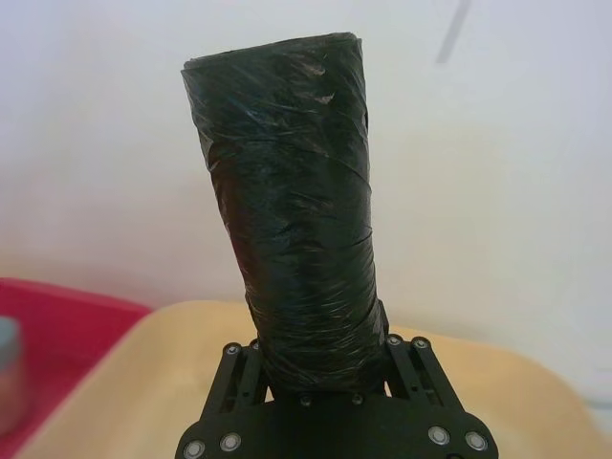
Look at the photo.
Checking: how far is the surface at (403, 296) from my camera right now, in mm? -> about 307 mm
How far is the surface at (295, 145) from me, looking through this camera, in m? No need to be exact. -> about 0.08 m
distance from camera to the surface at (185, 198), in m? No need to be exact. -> about 0.32 m
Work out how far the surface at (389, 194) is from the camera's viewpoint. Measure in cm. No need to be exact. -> about 28 cm
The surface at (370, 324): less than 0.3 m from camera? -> yes
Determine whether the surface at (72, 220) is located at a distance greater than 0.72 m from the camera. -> no
